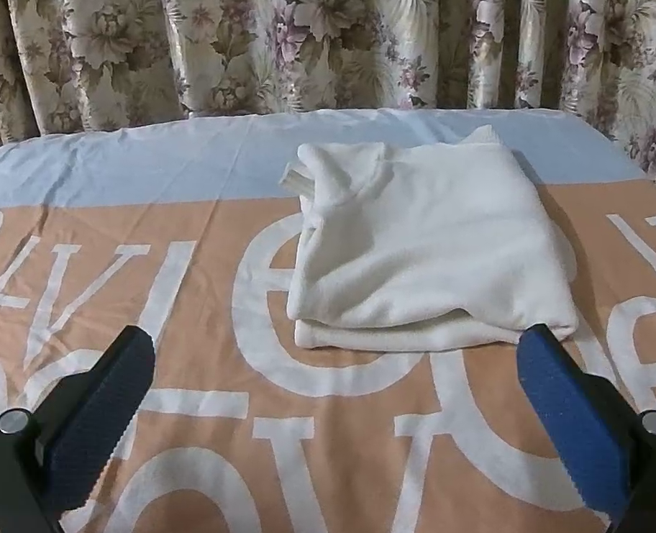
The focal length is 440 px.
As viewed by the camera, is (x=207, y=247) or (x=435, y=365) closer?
(x=435, y=365)

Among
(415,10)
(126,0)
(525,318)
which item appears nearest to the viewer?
(525,318)

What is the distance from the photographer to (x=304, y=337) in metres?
0.287

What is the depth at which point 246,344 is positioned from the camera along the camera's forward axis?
0.978 ft

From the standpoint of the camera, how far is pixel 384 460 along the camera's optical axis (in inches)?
8.84

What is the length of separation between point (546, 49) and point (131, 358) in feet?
2.784

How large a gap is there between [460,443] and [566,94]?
29.45 inches

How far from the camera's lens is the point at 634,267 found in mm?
320

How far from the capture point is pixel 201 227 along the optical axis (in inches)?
16.32

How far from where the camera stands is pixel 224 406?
25.8 centimetres

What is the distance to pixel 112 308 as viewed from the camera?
329 millimetres

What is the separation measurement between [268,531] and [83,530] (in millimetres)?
103

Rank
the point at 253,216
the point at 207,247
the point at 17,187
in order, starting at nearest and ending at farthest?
the point at 207,247 < the point at 253,216 < the point at 17,187

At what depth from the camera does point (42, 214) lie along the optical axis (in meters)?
0.451

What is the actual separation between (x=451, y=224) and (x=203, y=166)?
0.321 meters

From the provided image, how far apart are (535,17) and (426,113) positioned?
0.319 metres

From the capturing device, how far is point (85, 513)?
0.193 m

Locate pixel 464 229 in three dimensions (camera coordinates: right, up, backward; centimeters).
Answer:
(9.9, 2.5, -31.3)

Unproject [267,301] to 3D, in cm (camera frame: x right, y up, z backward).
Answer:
(-4.5, -2.6, -33.3)

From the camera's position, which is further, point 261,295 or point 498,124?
point 498,124

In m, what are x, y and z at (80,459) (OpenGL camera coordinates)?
(-0.047, -0.039, -0.071)

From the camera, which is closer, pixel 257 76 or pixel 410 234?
pixel 410 234

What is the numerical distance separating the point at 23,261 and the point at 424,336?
392 mm
